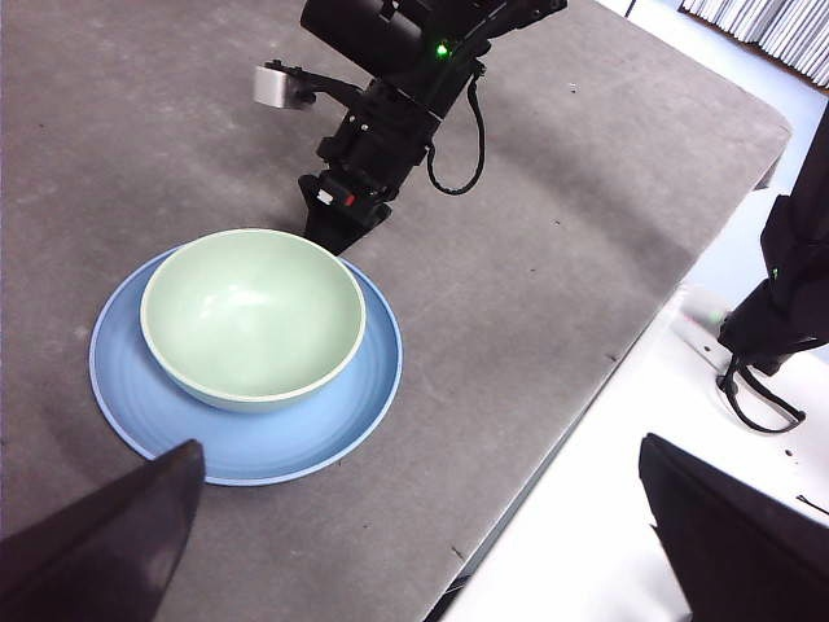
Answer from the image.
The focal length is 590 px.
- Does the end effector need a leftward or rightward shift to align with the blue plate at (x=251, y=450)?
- Looks like left.
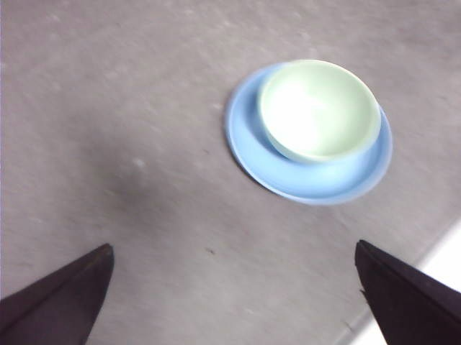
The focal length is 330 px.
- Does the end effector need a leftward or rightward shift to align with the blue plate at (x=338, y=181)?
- Looks like right.
